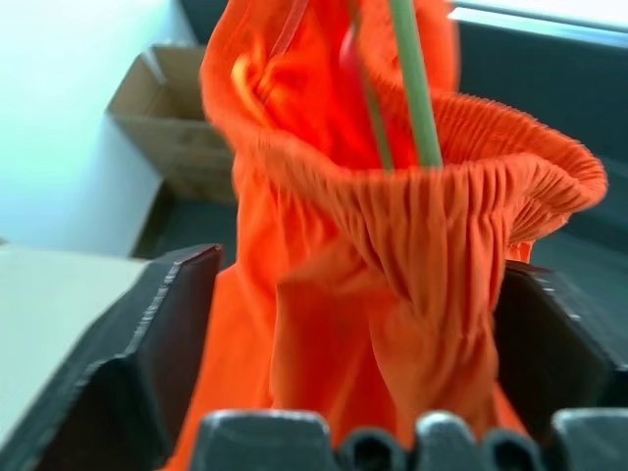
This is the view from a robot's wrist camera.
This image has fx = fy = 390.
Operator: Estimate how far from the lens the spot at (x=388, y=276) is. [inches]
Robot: 2.8 in
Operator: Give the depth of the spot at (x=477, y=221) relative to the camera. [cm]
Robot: 6.5 cm
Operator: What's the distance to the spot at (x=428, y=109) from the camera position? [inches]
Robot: 2.9 in
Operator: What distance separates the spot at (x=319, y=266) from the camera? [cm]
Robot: 9.5 cm
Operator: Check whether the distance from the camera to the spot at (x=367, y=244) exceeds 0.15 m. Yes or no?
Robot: no
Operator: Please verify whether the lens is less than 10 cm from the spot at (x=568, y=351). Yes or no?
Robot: yes
